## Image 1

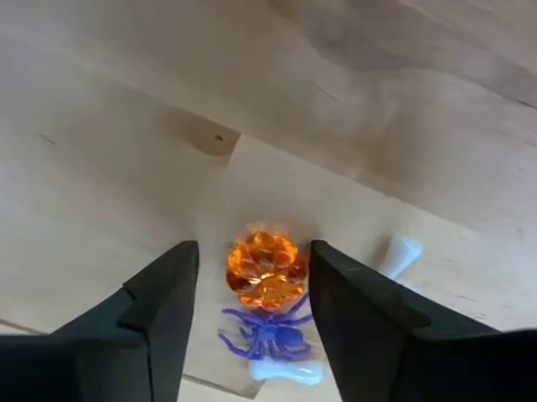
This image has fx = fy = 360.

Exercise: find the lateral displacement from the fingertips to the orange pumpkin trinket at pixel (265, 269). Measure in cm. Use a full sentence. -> Taken left-right from the claw, the orange pumpkin trinket at pixel (265, 269) is located 0.2 centimetres to the right.
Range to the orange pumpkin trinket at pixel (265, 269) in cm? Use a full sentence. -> In camera coordinates, the orange pumpkin trinket at pixel (265, 269) has a depth of 10.7 centimetres.
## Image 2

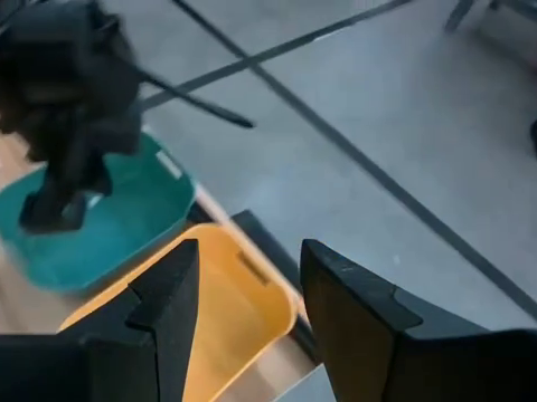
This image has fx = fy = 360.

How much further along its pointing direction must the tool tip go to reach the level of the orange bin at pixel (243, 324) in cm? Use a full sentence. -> The approach depth from the fingertips to the orange bin at pixel (243, 324) is about 24.0 centimetres.
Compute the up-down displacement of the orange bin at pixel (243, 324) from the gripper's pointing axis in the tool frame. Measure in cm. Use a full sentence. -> According to the wrist camera, the orange bin at pixel (243, 324) sits relative to the claw's center line at 22.4 centimetres down.
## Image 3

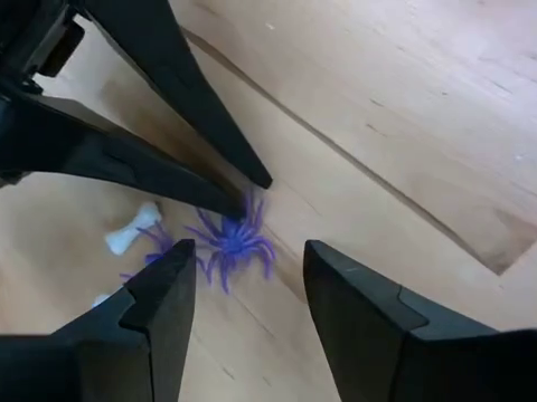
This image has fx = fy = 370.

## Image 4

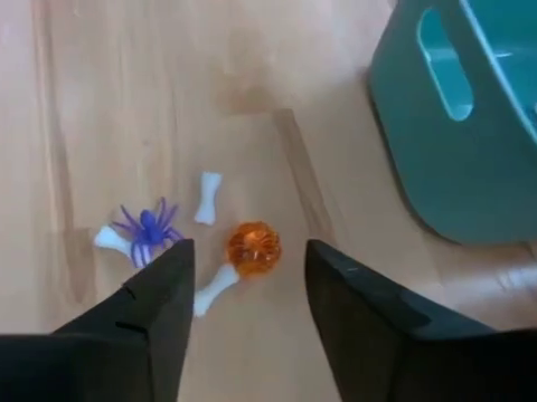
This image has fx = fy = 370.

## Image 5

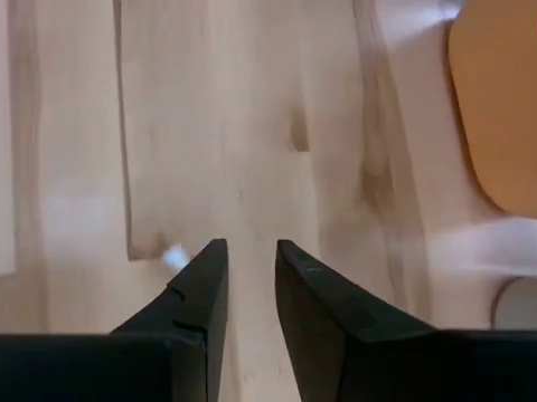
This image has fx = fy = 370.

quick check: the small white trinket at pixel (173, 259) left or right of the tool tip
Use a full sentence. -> From the hand's current position, the small white trinket at pixel (173, 259) is to the left.
